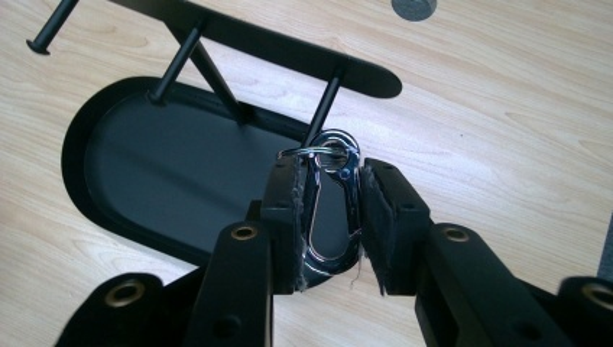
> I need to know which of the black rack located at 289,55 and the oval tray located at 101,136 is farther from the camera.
My answer is the oval tray.
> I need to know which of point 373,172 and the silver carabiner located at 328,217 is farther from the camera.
My answer is the silver carabiner located at 328,217.
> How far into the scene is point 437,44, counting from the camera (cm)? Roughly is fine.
Looks like 33 cm.
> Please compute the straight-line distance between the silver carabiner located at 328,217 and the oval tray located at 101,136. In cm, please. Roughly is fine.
25 cm
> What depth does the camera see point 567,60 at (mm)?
Approximately 324 mm.
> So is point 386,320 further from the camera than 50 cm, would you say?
no
